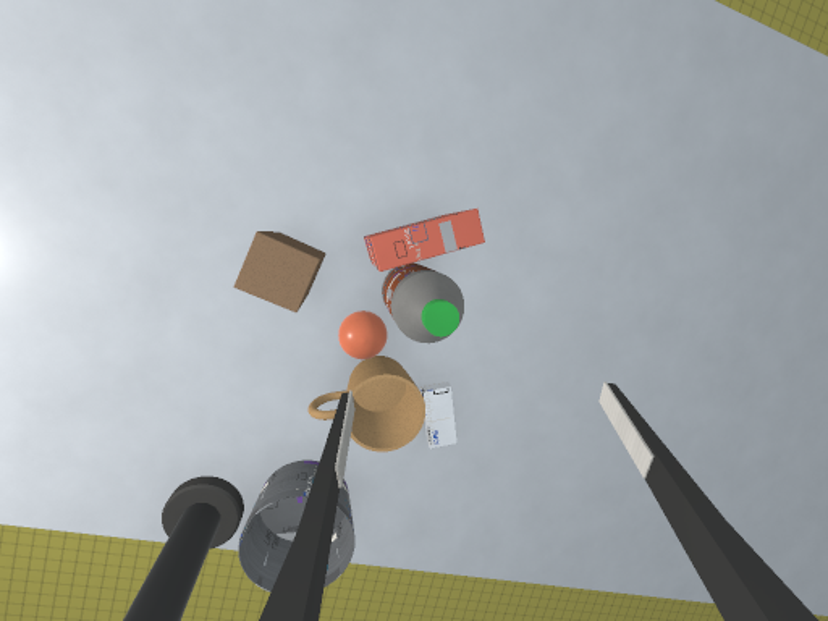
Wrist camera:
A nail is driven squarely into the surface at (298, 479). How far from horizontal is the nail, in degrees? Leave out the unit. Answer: 5
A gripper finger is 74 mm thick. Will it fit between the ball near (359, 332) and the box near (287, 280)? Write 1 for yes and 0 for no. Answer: 0
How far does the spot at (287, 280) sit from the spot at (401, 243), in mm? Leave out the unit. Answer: 107
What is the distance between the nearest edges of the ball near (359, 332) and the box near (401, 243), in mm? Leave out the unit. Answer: 55
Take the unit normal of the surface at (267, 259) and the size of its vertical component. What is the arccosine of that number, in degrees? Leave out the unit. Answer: 0
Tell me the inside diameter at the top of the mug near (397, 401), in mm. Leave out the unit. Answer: 81
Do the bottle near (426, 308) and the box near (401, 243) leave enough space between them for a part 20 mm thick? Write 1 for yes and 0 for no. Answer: 0
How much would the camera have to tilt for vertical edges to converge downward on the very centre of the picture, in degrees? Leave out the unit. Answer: 14
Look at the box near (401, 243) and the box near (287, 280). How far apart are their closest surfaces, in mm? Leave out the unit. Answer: 47
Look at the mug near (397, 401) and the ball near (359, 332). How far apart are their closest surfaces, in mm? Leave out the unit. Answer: 6
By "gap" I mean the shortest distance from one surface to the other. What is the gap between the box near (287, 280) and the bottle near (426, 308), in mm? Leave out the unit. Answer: 75
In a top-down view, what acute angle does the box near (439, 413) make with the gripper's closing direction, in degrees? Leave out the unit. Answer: 85
